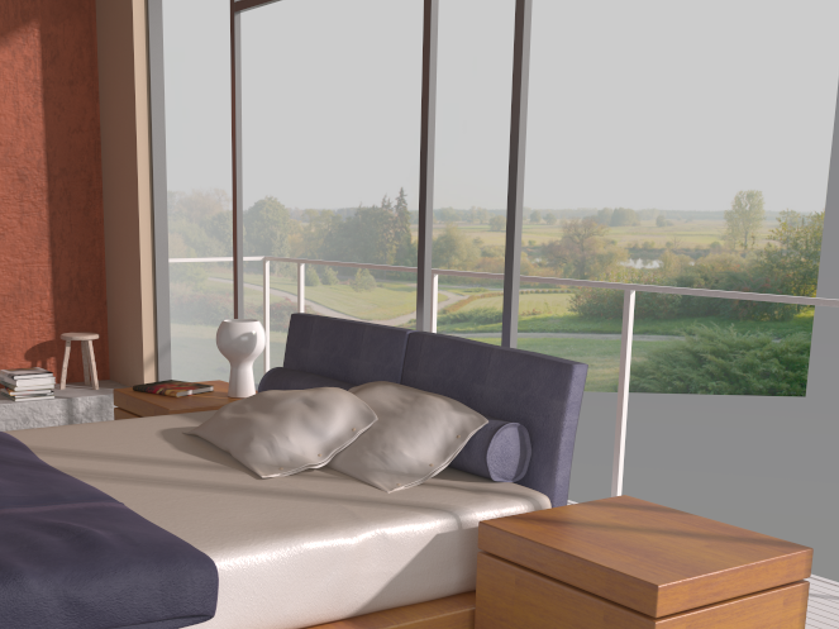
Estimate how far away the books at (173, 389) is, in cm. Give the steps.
Opposite edges: (132, 388), (213, 388)
True span ~ 37.6 cm
Apparent span = 213 - 132 = 81 px
Focal length ~ 1120 px
Distance from the camera = focal length * true span / apparent span = 1120 * 37.6 / 81 = 519.9 cm
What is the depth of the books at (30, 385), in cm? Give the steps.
Opposite edges: (0, 381), (54, 380)
True span ~ 33.1 cm
Apparent span = sqrt((54 - 0)**2 + (381 - 380)**2) = 54 px
Distance from the camera = focal length * true span / apparent span = 1120 * 33.1 / 54 = 686.5 cm
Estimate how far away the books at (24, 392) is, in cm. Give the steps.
Opposite edges: (2, 391), (53, 392)
True span ~ 30.9 cm
Apparent span = sqrt((53 - 2)**2 + (392 - 391)**2) = 51 px
Distance from the camera = focal length * true span / apparent span = 1120 * 30.9 / 51 = 678.6 cm
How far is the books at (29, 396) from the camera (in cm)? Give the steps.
Opposite edges: (0, 394), (54, 395)
True span ~ 34.2 cm
Apparent span = sqrt((54 - 0)**2 + (395 - 394)**2) = 54 px
Distance from the camera = focal length * true span / apparent span = 1120 * 34.2 / 54 = 709.3 cm
